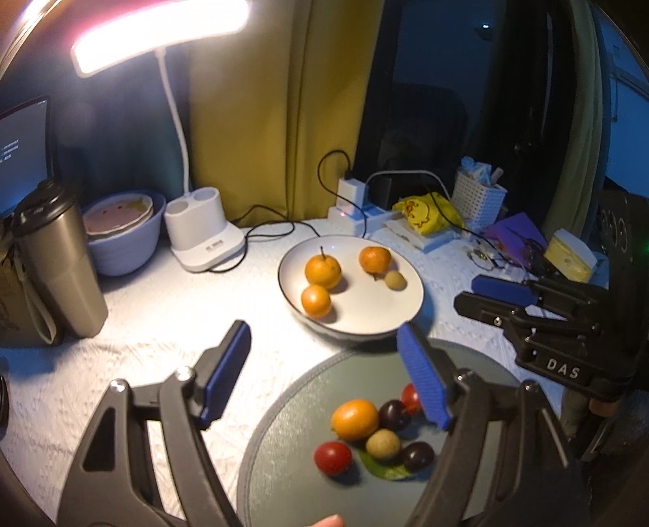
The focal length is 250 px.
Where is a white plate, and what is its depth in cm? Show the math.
Position in the image: (368, 311)
Opposite edges: (278, 275), (423, 301)
Apparent size = √((423 − 278)² + (301 − 275)²) = 147 px
Physical size ≈ 17.0 cm
Depth = focal length × physical size ÷ apparent size = 250 × 17.0 ÷ 147 = 28.9 cm
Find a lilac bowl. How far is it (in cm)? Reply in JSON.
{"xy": [122, 253], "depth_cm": 23.0}
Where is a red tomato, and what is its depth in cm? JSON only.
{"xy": [332, 458], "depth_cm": 13.1}
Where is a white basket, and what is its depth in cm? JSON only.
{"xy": [478, 204], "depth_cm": 43.8}
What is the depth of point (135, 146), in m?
0.25
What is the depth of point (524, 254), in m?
0.37
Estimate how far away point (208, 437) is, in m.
0.15
